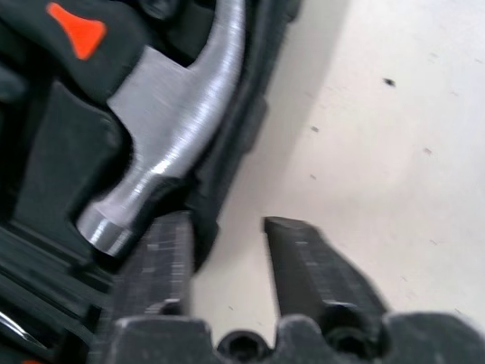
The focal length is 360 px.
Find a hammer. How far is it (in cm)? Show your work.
Pixel: (171, 106)
Opposite edges: (120, 87), (205, 149)
Span in pixels = √((205 - 120)² + (149 - 87)²) = 105 px
Physical span ≈ 3.3 cm
Depth = focal length × physical span / span in pixels = 360 × 3.3 / 105 = 11.3 cm
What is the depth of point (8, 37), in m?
0.122
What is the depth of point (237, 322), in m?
0.130
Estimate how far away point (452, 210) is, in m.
0.114
